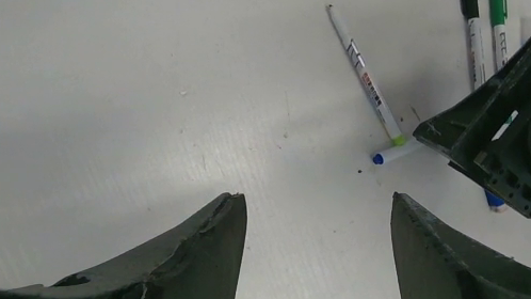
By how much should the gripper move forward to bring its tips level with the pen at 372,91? ~18.3 cm
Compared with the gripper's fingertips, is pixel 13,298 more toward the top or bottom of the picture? bottom
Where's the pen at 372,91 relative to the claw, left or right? right
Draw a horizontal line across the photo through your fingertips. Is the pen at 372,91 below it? no
